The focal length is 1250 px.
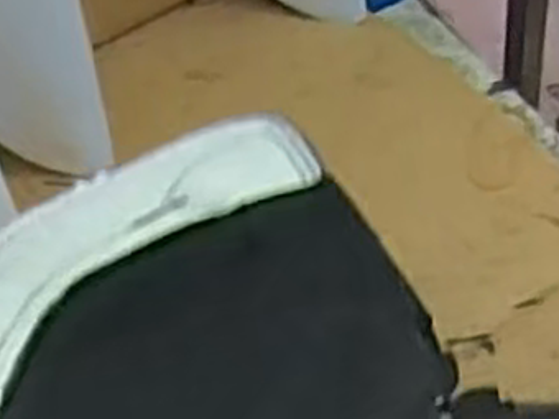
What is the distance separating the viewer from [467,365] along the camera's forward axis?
0.54m

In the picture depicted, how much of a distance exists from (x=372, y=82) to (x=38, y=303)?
34.4 cm

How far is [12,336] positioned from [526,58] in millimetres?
775

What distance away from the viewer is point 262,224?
342mm

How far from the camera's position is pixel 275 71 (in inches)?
26.01

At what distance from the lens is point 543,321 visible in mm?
555

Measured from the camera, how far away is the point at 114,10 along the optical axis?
0.67 meters

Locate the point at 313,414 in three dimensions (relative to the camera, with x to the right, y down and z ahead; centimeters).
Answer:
(0.8, 4.8, 30.0)

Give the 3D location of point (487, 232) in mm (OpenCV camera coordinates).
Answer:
(97, 11, 581)

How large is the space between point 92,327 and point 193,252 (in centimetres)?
3.2

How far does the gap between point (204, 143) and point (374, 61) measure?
0.30 metres

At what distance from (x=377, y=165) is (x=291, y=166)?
260mm

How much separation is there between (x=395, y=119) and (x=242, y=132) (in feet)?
0.89

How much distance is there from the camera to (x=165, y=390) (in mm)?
310

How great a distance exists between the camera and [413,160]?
60.9cm

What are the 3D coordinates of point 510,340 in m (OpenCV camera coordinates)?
(0.102, 0.059, 0.550)

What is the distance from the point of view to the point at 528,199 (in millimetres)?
589

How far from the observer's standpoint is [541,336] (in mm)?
553
